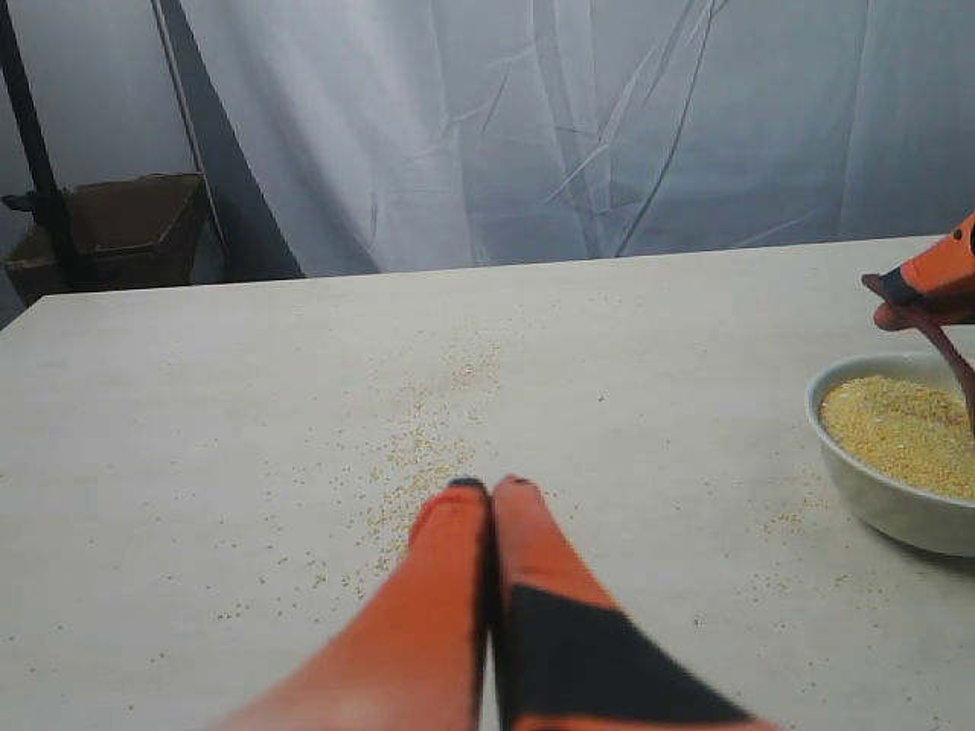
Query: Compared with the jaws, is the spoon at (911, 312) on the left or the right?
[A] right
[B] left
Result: [A] right
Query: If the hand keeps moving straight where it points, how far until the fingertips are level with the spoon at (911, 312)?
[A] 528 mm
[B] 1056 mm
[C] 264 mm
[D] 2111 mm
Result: [C] 264 mm
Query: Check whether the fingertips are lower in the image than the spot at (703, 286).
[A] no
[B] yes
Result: [B] yes
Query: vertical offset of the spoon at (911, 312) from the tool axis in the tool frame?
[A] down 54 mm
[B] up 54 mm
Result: [A] down 54 mm
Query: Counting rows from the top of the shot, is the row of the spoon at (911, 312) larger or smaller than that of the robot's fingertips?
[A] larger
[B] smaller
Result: [B] smaller
